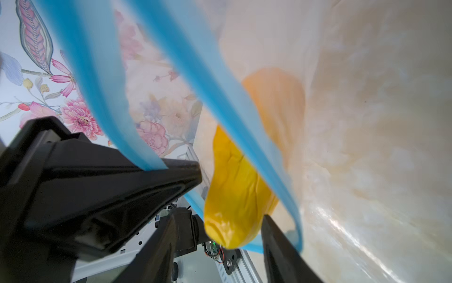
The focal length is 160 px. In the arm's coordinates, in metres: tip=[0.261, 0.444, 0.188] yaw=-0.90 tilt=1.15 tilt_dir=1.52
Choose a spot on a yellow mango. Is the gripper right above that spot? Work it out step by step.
Yellow mango: at (237, 228)
Spot straight below the gripper: (222, 225)
Offset right in the picture ≈ 0.006 m
Offset up in the picture ≈ 0.000 m
Picture right, in the arm's axes = (cos(yaw), sin(yaw)) = (cos(-0.90), sin(-0.90)) = (0.622, -0.783)
Picture up, in the arm's axes = (-sin(yaw), cos(yaw)) = (0.783, 0.622)
Move = offset right × picture right + offset up × picture up = 0.006 × (0.622, -0.783) + 0.000 × (0.783, 0.622) = (0.004, -0.005) m
New position = tip + move = (0.261, 0.444) + (0.004, -0.005) = (0.265, 0.439) m
Distance to move = √(0.004² + (-0.005)²) = 0.006 m
Lined up (within 0.02 m)? 0.006 < 0.02, so yes
